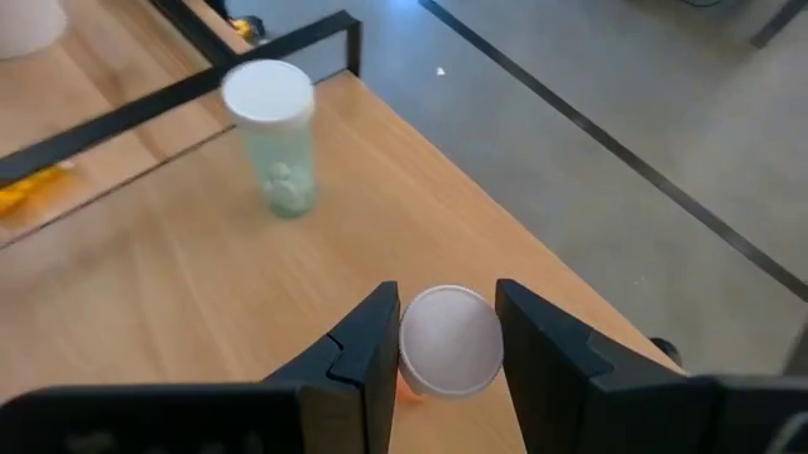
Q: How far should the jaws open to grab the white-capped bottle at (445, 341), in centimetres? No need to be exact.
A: 2cm
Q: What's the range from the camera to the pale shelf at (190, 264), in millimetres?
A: 158mm
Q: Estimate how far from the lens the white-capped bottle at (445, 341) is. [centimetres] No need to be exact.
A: 9cm
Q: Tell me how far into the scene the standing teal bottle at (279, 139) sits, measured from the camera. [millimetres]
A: 129mm
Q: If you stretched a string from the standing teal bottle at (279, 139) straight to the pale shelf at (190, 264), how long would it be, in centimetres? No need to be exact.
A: 7cm
